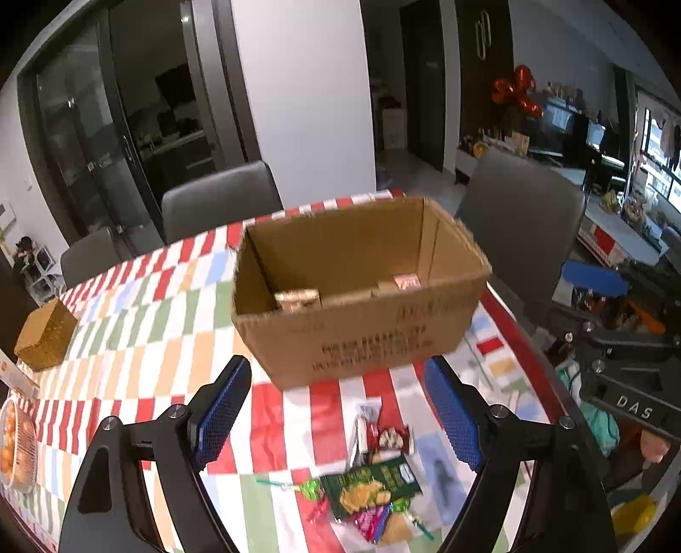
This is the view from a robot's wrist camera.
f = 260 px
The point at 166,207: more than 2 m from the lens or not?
No.
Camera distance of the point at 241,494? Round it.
0.21 m.
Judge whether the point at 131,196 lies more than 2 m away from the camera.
No.
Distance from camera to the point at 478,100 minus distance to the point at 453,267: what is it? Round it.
1.37 m.
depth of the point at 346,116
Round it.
1.11 m.
